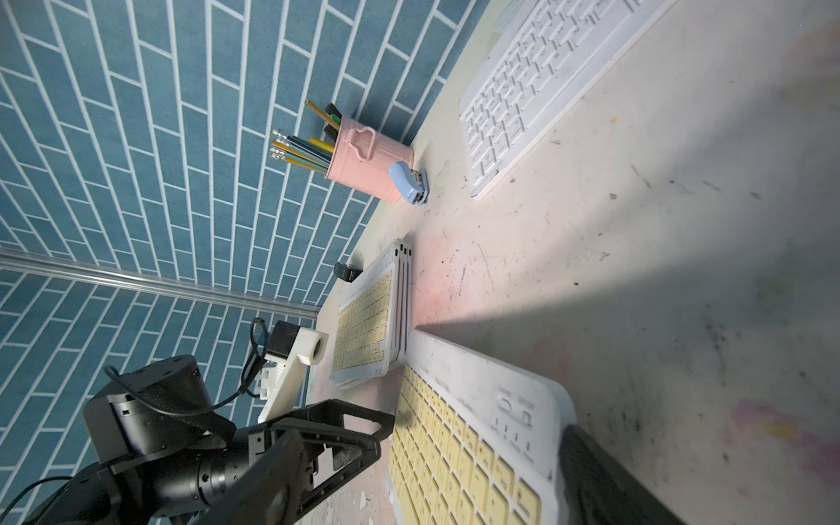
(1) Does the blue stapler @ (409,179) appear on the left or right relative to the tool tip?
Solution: Left.
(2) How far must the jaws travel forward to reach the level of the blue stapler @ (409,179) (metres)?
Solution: 0.328 metres.
